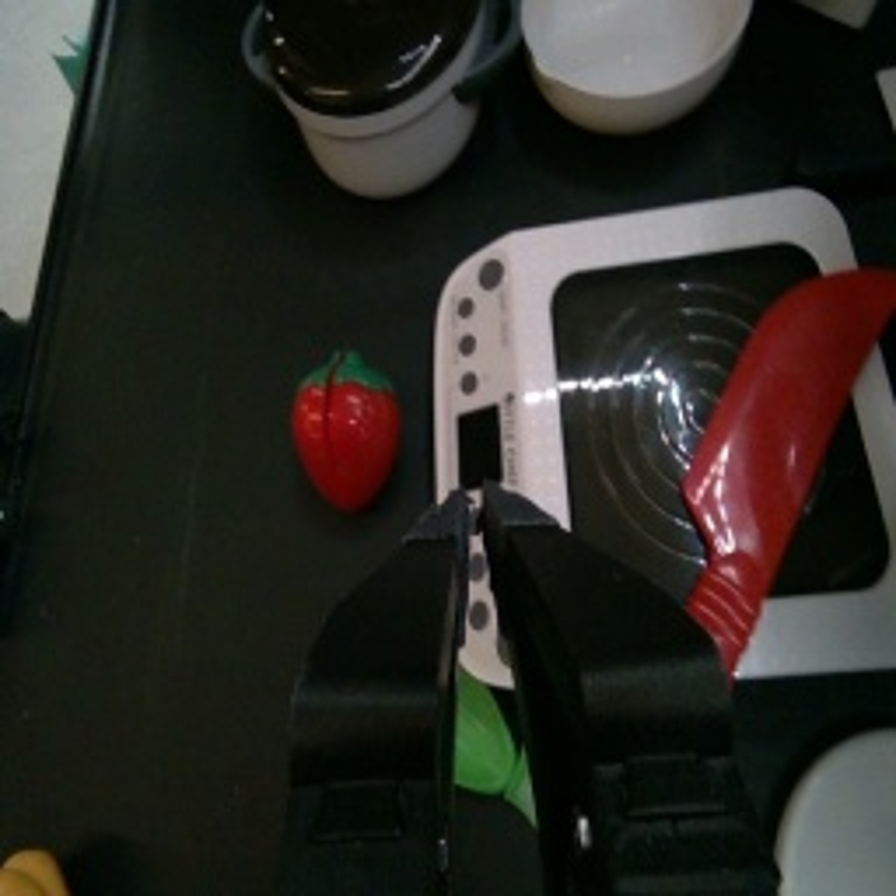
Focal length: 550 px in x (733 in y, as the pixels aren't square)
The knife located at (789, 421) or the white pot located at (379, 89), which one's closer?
Should be the knife.
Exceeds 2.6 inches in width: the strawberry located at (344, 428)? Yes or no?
No
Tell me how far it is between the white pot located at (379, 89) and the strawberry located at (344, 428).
5.0 inches
